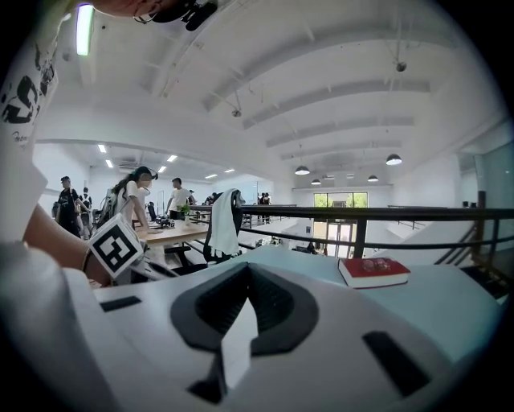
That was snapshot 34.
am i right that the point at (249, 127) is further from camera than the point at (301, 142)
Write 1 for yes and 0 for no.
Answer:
0
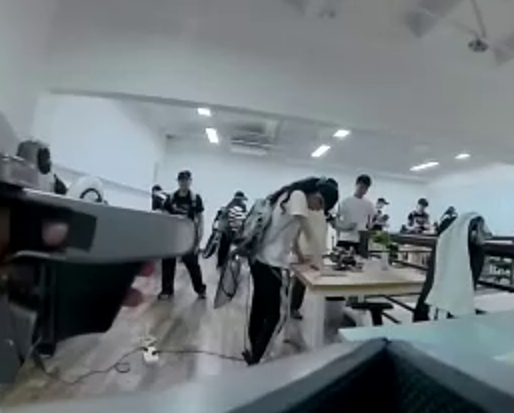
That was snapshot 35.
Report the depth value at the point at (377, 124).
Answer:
3.16 m
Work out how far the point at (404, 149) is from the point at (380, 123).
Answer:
2.08 m
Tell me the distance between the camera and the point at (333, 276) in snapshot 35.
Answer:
1.84 m
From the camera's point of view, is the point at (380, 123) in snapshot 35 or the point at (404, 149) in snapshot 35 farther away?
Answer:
the point at (404, 149) in snapshot 35
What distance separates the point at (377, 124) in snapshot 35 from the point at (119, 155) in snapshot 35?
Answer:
4.49 m
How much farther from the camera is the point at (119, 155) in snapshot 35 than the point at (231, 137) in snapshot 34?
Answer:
2.27 m
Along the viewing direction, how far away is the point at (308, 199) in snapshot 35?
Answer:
2.08 m
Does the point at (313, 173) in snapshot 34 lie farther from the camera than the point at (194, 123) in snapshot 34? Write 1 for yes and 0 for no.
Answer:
1
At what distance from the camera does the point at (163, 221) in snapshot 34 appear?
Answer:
1.34 m
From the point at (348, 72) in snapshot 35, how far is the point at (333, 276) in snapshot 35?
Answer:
2.42 m
